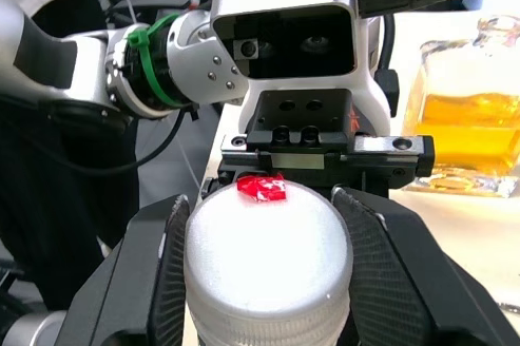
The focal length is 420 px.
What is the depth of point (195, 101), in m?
0.27
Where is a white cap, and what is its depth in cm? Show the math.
Pixel: (268, 265)
Edge pixels: (185, 277), (349, 277)
Span in pixels = 349 − 185 = 164 px
Real span ≈ 3.3 cm
Depth = focal length × real span ÷ span in pixels = 420 × 3.3 ÷ 164 = 8.5 cm
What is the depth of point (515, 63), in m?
0.28
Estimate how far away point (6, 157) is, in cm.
56.6
